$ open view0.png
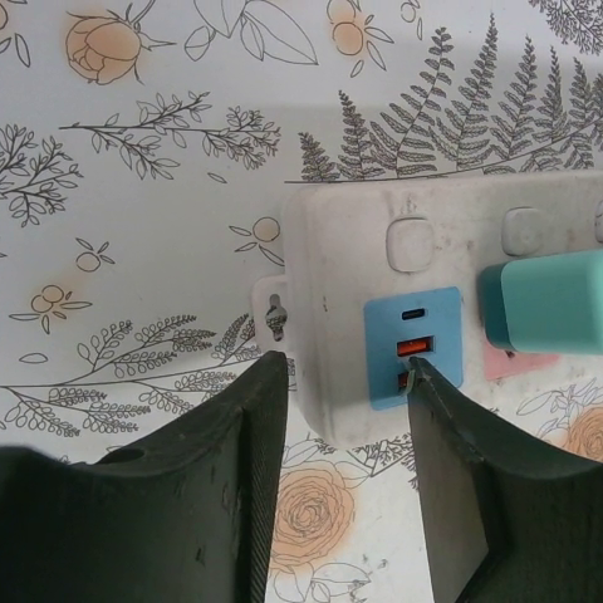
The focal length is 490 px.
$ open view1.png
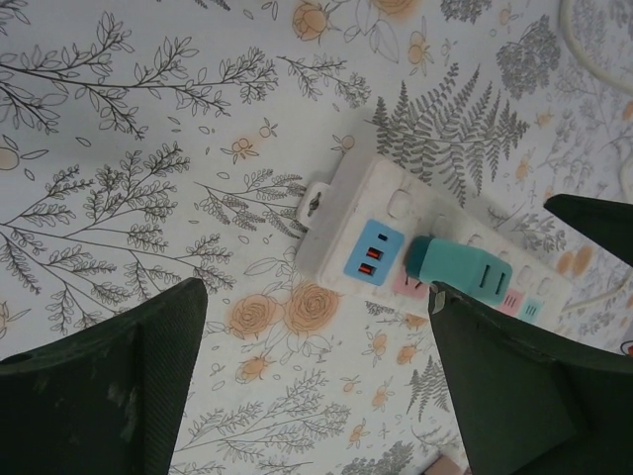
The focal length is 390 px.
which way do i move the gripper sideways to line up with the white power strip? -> right
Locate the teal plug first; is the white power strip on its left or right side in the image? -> left
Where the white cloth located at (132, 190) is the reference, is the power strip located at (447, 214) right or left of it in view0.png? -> right
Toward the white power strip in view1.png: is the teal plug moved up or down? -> up
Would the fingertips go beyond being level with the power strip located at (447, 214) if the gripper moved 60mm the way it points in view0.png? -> yes
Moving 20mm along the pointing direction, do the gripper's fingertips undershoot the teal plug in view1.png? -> yes
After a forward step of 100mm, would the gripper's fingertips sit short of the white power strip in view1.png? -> no
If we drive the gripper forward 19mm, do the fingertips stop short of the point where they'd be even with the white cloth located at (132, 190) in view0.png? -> yes
